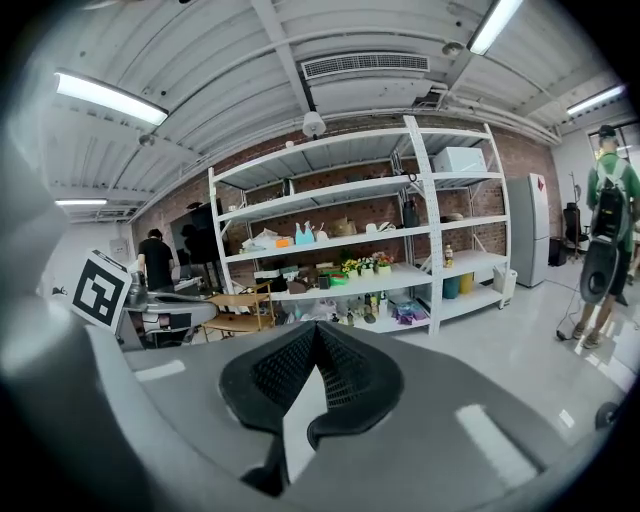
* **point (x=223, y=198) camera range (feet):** 6.4
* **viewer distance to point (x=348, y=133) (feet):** 5.1
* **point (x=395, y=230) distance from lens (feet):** 3.5
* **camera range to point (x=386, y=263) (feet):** 4.4
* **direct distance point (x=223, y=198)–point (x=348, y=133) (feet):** 6.4
